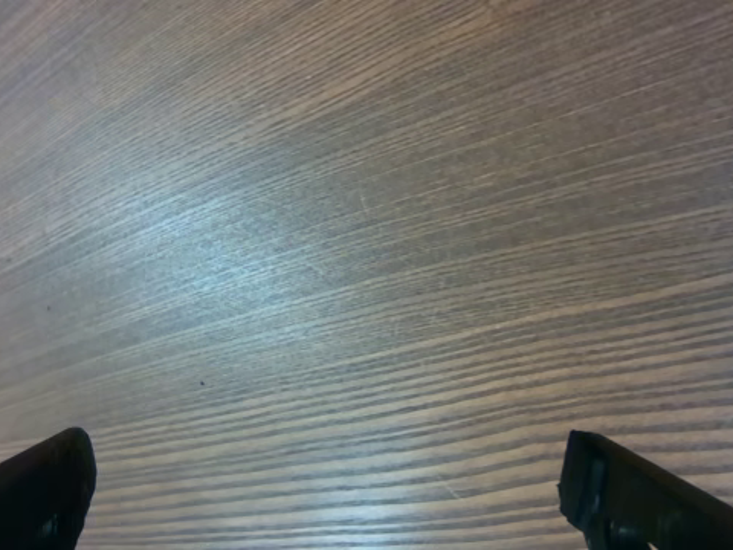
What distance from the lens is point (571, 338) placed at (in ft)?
0.695

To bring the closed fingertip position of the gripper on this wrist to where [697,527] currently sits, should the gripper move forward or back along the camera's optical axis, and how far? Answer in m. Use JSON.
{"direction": "back", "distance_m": 0.029}

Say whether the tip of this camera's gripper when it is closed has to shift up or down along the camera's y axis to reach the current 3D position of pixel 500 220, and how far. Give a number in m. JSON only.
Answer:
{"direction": "up", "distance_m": 0.058}

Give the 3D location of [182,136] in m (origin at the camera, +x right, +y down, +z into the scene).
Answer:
(-0.103, -0.077, 0.270)

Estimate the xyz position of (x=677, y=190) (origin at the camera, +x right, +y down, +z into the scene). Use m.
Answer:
(0.117, -0.032, 0.194)

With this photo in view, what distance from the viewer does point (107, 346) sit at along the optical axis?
30.6cm

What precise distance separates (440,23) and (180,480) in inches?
11.31

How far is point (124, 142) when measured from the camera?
285mm

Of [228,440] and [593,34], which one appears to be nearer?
[593,34]

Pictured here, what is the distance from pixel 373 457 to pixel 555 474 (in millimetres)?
84

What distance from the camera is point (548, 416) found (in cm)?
21.8

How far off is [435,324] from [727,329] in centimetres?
11.0

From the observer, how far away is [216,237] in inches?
10.59

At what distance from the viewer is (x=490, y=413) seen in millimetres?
227

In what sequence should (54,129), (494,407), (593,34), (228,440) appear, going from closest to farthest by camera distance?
(593,34) < (494,407) < (228,440) < (54,129)

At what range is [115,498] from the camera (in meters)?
0.317

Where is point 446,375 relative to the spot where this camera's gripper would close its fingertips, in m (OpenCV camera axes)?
(0.043, 0.012, 0.137)

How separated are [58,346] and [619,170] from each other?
34.3cm

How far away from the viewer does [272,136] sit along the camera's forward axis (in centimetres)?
25.1

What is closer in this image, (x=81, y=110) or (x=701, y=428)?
(x=701, y=428)

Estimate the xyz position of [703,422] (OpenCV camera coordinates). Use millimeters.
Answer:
(130, 57, 199)

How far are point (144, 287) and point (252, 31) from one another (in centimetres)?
15.8

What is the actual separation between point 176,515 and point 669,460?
26.8 centimetres

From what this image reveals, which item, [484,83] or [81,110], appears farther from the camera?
[81,110]

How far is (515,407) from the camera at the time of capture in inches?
8.76

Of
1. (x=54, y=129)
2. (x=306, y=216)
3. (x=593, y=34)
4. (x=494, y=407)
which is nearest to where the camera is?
(x=593, y=34)

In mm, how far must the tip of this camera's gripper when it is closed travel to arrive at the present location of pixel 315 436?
173
